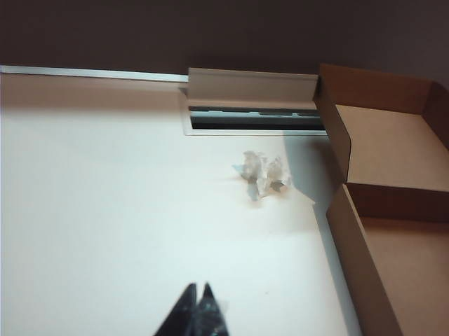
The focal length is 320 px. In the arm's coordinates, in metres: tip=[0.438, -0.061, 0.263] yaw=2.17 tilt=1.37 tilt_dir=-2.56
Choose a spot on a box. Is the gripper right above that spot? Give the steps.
Box: at (393, 210)
Spot straight below the gripper: below the picture
Offset right in the picture ~ 0.254 m
Offset up in the picture ~ 0.247 m
Picture right, in the arm's axes = (cos(yaw), sin(yaw)) = (cos(2.17), sin(2.17)) = (-0.564, 0.826)
Picture up, in the arm's axes = (-sin(yaw), cos(yaw)) = (-0.826, -0.564)
Move = offset right * picture right + offset up * picture up = 0.254 * (-0.564, 0.826) + 0.247 * (-0.826, -0.564) = (-0.347, 0.070) m
Goal = tip + move = (0.438, -0.061) + (-0.347, 0.070) = (0.091, 0.009) m
Length of the move = sqrt((-0.347)**2 + 0.070**2) = 0.354 m
Lined up (within 0.02 m)? 0.354 >= 0.02, so no
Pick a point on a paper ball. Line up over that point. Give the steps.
Paper ball: at (262, 171)
Spot straight below the gripper: below the picture
Offset right in the picture ~ 0.077 m
Offset up in the picture ~ 0.290 m
Picture right, in the arm's axes = (cos(yaw), sin(yaw)) = (cos(2.17), sin(2.17)) = (-0.564, 0.826)
Picture up, in the arm's axes = (-sin(yaw), cos(yaw)) = (-0.826, -0.564)
Move = offset right * picture right + offset up * picture up = 0.077 * (-0.564, 0.826) + 0.290 * (-0.826, -0.564) = (-0.283, -0.100) m
Goal = tip + move = (0.438, -0.061) + (-0.283, -0.100) = (0.155, -0.161) m
Length of the move = sqrt((-0.283)**2 + (-0.100)**2) = 0.300 m
Lined up already (within 0.02 m)? 0.300 >= 0.02, so no
